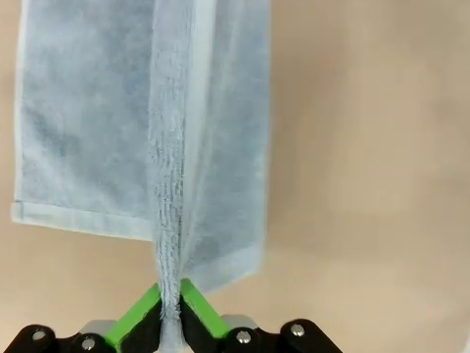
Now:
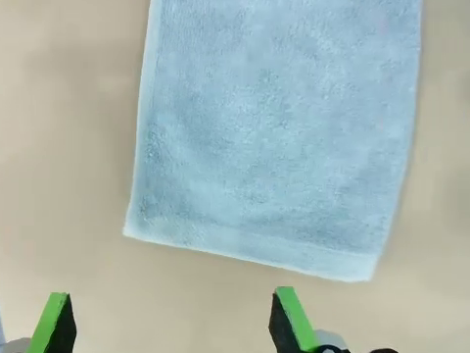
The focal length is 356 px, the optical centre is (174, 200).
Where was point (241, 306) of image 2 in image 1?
[85, 295]
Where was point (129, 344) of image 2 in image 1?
[7, 330]
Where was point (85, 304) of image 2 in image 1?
out of view
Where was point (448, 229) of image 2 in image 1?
[274, 226]
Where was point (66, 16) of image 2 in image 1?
out of view
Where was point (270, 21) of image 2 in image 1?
[92, 52]
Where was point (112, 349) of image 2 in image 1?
out of view
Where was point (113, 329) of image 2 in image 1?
out of view
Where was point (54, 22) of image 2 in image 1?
out of view
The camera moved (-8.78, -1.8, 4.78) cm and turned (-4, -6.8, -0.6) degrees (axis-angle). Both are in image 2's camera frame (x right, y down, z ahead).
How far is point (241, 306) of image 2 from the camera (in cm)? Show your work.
In image 1: (85, 295)
Lens distortion: too large to triangulate
Estimated depth ≈ 24.4 cm
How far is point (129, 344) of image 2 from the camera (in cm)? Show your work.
In image 1: (7, 330)
Lens distortion: too large to triangulate
Estimated depth ≈ 27.7 cm
